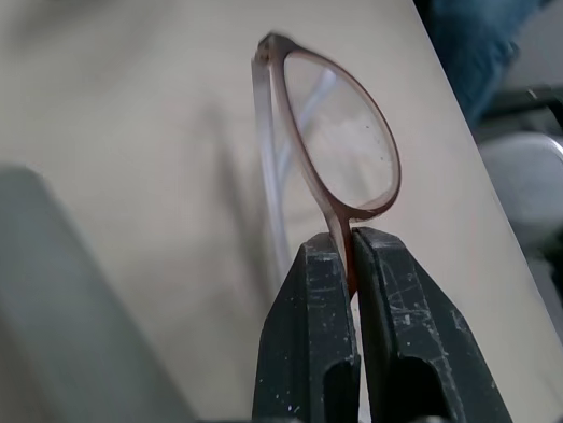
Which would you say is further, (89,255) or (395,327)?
(89,255)

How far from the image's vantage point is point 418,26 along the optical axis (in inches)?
7.53

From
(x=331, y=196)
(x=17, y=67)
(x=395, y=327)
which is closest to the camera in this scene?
(x=395, y=327)

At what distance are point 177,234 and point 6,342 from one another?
54mm

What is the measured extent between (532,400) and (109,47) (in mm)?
197

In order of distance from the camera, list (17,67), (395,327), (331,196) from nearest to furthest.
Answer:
(395,327) → (331,196) → (17,67)

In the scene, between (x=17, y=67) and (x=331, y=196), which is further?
(x=17, y=67)

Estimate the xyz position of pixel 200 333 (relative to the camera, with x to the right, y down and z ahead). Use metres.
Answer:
(-0.024, 0.037, 0.129)

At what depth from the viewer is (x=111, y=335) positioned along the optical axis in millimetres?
119

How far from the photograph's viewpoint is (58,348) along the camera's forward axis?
0.387ft

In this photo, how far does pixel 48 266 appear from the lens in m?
0.122

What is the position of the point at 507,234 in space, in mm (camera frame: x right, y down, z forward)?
(89, 9, 162)

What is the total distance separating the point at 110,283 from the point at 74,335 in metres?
0.016

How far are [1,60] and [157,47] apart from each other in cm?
5.3

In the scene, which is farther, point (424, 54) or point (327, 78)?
point (424, 54)

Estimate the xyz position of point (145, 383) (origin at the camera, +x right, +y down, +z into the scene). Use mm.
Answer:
(-37, 47, 117)

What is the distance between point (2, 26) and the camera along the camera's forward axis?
0.506 ft

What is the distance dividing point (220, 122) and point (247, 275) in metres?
0.057

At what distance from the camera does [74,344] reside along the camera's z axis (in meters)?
0.118

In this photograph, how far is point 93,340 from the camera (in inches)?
4.67

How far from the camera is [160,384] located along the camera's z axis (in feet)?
0.386

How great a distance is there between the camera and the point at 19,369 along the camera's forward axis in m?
0.117
